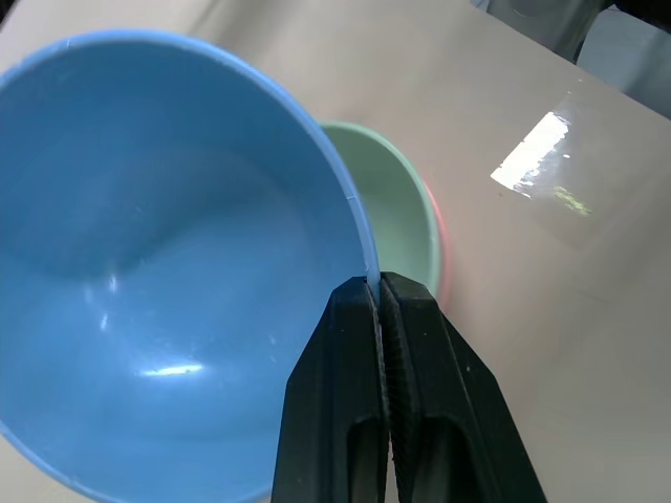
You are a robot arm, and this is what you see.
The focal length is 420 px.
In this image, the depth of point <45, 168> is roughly 13.0 cm.
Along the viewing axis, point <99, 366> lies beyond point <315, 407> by 8.9 cm.
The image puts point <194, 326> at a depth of 15.1 cm.
